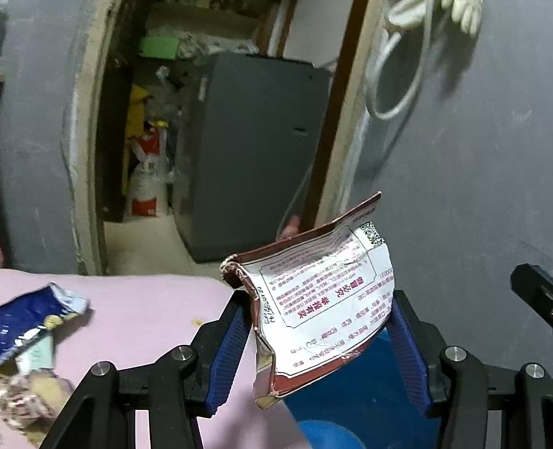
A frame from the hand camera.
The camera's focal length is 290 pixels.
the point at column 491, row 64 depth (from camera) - 0.474 meters.
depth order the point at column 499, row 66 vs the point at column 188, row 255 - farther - The point at column 188, row 255.
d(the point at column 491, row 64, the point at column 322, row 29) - 0.960 meters.
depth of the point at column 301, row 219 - 1.014 meters.
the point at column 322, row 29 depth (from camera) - 1.183 meters.
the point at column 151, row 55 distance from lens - 1.325 meters.
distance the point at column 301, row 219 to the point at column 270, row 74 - 0.555 meters.
